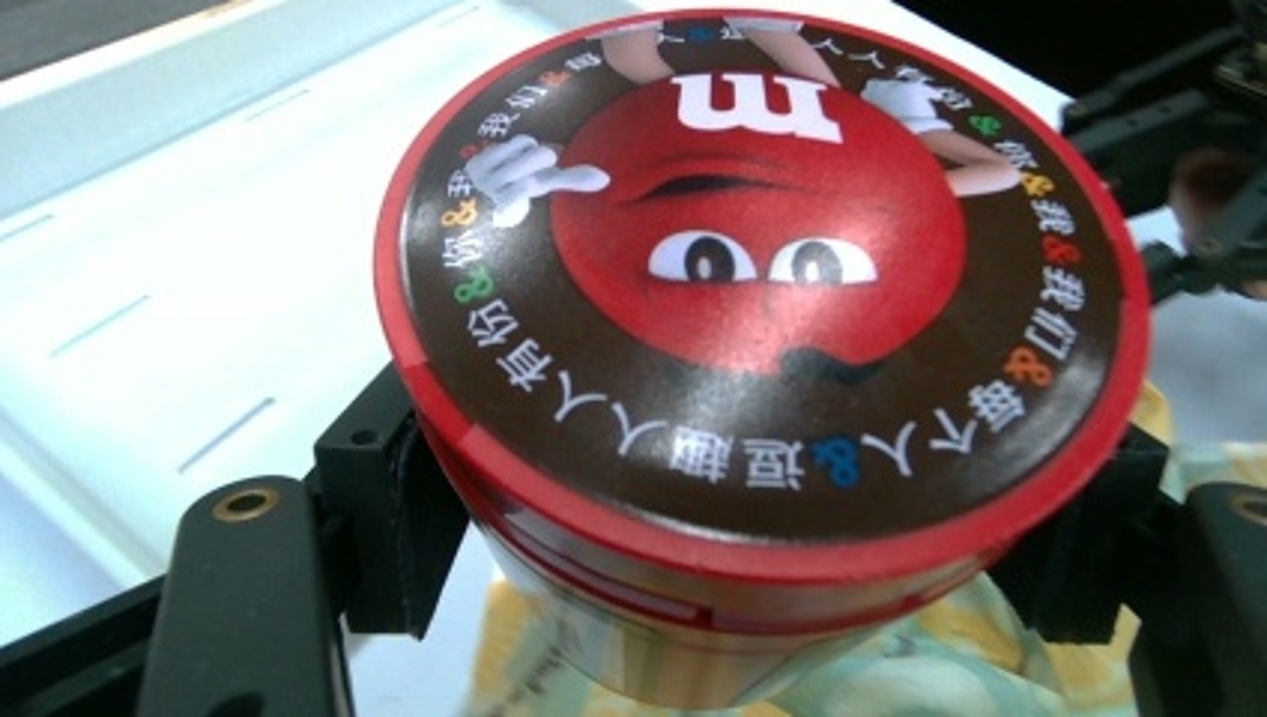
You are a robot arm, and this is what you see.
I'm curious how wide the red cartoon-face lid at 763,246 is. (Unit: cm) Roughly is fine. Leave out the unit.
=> 4
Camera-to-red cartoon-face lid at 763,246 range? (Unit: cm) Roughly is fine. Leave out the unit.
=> 6
